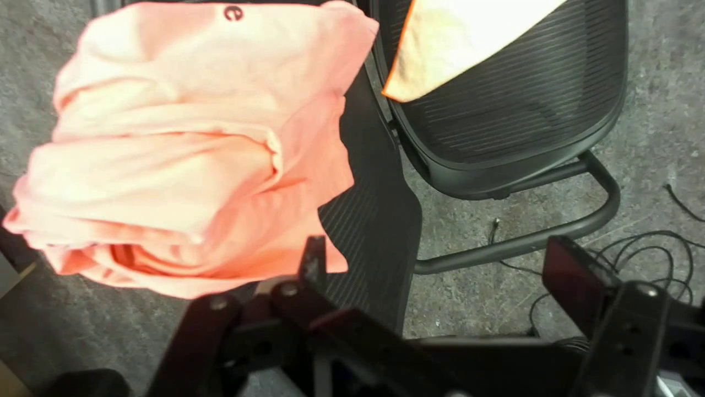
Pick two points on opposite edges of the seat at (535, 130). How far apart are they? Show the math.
True span ≈ 40.9 cm
Edge pixels: (406, 153), (617, 116)
Span in the image = √((617 − 406)² + (153 − 116)²) = 214 px
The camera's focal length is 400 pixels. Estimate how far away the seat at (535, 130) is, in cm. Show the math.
Depth = focal length × true span / span in the image = 400 × 40.9 / 214 = 76.4 cm
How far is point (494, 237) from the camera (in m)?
1.413
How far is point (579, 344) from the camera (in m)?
1.590
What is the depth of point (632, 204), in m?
1.364
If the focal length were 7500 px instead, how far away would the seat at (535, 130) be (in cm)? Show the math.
Depth = focal length × true span / span in the image = 7500 × 40.9 / 214 = 1433.4 cm
